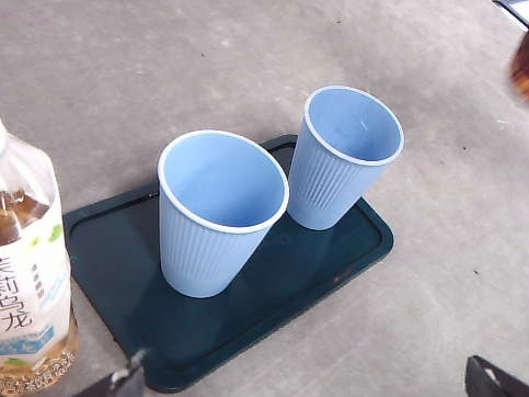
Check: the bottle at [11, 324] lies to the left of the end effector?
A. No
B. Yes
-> B
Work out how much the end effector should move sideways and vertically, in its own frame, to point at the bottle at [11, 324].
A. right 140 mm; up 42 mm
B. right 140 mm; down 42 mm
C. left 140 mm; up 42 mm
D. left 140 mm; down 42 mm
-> D
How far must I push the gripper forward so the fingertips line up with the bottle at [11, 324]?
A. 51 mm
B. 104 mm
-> B
